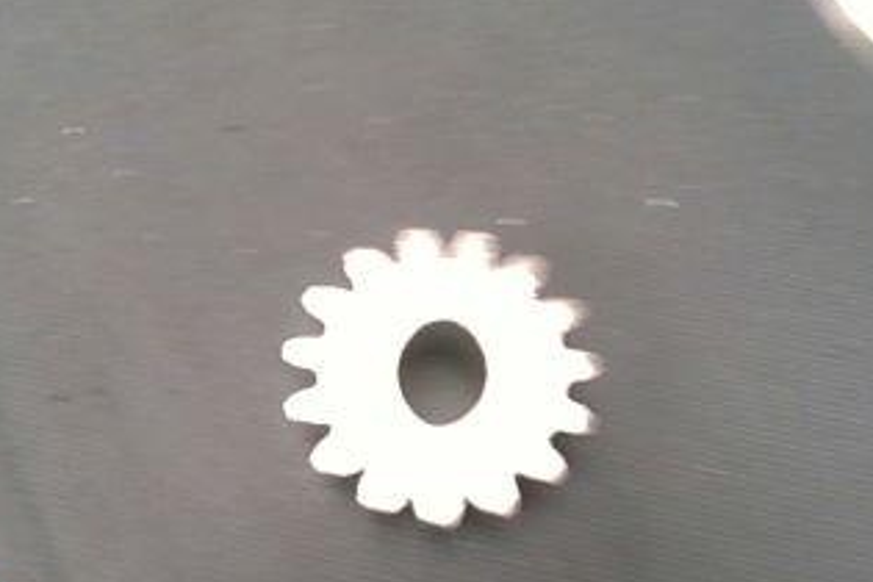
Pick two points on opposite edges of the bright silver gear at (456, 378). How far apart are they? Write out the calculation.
Physical span ≈ 3.8 cm
Opposite edges: (314, 378), (591, 378)
Span in pixels = 591 - 314 = 277 px
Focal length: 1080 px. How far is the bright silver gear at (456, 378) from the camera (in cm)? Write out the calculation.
Depth = focal length × physical span / span in pixels = 1080 × 3.8 / 277 = 14.8 cm
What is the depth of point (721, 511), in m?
0.17
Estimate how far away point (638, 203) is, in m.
0.18
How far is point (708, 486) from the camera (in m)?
0.17
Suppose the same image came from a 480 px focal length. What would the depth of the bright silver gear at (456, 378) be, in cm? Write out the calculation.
Depth = focal length × physical span / span in pixels = 480 × 3.8 / 277 = 6.6 cm
